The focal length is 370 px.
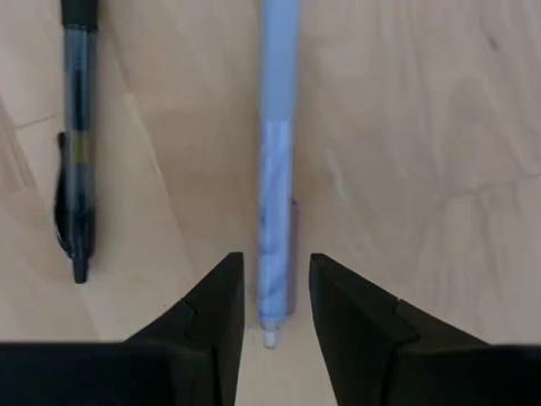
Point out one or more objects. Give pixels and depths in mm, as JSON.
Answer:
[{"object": "dark pen", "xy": [76, 169], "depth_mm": 121}, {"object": "pale purple pen", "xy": [274, 226], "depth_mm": 126}]

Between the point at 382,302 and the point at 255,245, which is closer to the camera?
the point at 382,302

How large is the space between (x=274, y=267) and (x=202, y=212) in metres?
0.033

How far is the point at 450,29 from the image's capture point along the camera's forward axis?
12.2 centimetres

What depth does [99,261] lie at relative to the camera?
0.449 feet

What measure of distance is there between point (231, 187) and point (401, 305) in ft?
0.246

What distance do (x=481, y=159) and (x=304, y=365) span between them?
0.101m

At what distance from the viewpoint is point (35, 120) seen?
0.407 ft

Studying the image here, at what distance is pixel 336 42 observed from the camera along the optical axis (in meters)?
0.122

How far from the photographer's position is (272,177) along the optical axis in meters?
0.124

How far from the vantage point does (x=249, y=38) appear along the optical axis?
0.120 meters

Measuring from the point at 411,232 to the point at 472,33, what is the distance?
68 millimetres

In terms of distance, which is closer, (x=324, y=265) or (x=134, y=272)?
(x=324, y=265)

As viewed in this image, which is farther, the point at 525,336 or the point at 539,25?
the point at 525,336

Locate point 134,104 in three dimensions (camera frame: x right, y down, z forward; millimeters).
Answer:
(-48, -35, 124)

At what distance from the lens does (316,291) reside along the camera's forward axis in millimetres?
97

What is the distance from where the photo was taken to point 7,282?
0.453 ft

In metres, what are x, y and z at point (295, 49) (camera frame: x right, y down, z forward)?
(0.008, -0.050, 0.119)
